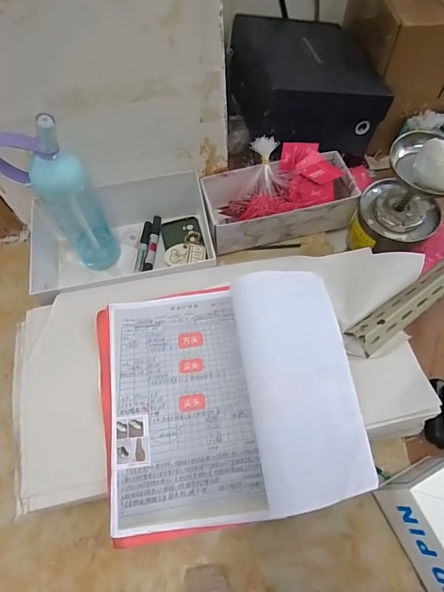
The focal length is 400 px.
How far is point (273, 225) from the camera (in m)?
0.680
